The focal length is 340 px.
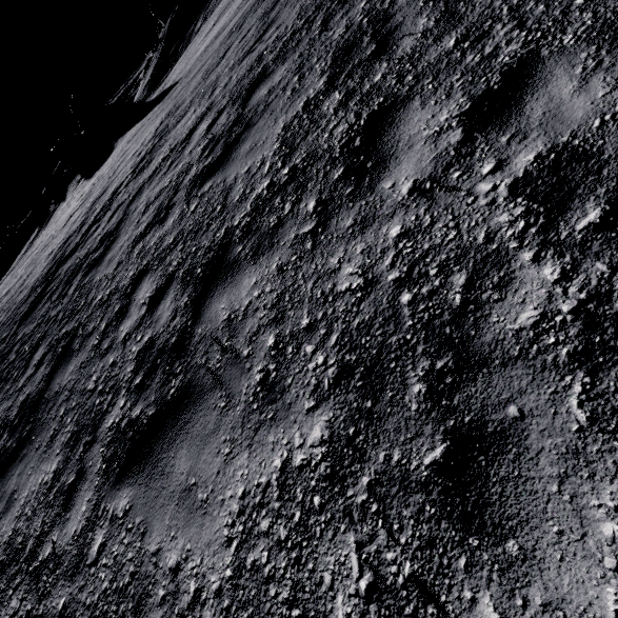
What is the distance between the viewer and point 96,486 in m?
3.37

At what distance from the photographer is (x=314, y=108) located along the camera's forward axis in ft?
13.0

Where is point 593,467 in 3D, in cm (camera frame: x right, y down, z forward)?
(103, 58, 123)

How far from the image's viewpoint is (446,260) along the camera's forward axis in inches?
77.8

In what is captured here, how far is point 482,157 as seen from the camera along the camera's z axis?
84.1 inches

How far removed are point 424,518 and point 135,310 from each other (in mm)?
4510

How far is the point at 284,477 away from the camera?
2030 millimetres

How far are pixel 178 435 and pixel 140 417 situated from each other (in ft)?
2.61

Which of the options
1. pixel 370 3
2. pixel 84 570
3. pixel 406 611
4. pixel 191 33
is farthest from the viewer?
pixel 191 33

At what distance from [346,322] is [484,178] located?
122 cm

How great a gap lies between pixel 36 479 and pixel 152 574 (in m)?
3.22

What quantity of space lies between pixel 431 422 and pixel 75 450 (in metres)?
4.33

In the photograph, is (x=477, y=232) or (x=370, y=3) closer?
(x=477, y=232)

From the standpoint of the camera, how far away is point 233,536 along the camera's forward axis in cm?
208

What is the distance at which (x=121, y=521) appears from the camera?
9.38ft

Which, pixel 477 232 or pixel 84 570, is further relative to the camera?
pixel 84 570

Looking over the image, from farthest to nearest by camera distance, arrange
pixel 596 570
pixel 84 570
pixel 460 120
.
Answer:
pixel 84 570
pixel 460 120
pixel 596 570

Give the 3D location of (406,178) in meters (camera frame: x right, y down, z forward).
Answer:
(0.72, -0.96, 2.48)

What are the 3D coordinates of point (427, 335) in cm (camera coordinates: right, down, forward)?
(65, 14, 185)

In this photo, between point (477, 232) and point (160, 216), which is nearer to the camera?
point (477, 232)

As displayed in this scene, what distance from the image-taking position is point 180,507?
2.48 meters

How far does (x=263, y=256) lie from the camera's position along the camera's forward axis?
3.26 metres

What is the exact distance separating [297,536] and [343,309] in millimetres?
1358
